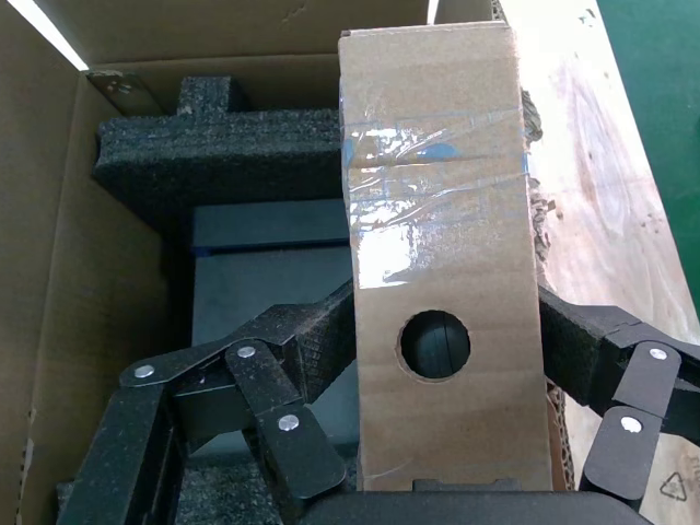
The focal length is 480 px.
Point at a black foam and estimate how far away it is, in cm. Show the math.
Location: (218, 154)
Endpoints: (196, 77), (230, 203)
Size in the image = sqrt((230 - 196)^2 + (203 - 77)^2) = 131 px
Actual size ≈ 10.4 cm
Distance = focal length * actual size / size in the image = 480 * 10.4 / 131 = 38.1 cm
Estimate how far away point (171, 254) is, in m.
0.497
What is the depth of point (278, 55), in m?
0.378
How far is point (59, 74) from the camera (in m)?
0.345
